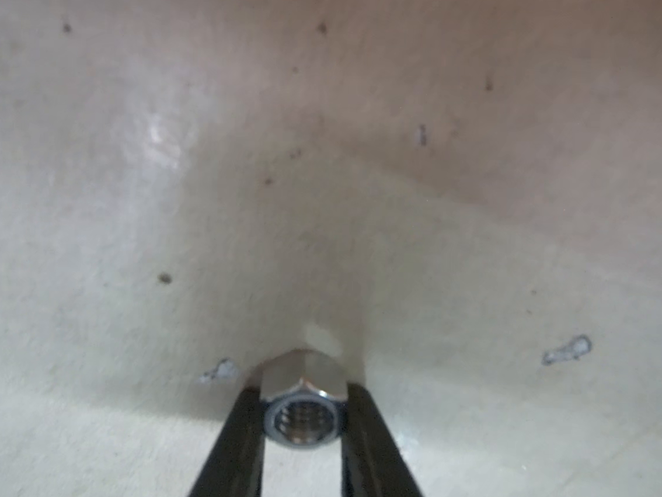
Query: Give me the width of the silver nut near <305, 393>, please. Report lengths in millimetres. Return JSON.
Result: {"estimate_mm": 18}
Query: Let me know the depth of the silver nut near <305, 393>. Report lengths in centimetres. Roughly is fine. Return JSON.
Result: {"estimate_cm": 8}
